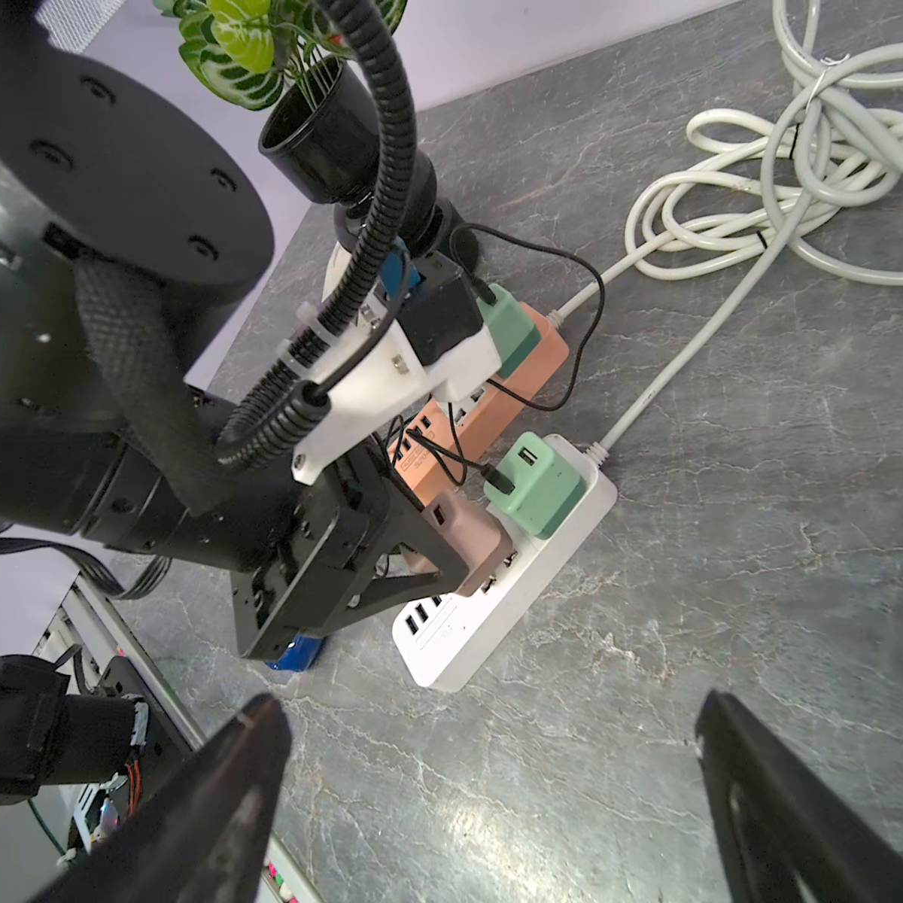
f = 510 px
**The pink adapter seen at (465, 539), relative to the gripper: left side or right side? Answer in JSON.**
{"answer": "left"}

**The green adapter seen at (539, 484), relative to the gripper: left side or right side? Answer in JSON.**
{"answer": "right"}

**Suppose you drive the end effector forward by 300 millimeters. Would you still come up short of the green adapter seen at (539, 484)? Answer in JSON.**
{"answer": false}

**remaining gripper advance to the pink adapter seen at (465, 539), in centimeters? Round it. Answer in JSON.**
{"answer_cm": 14}

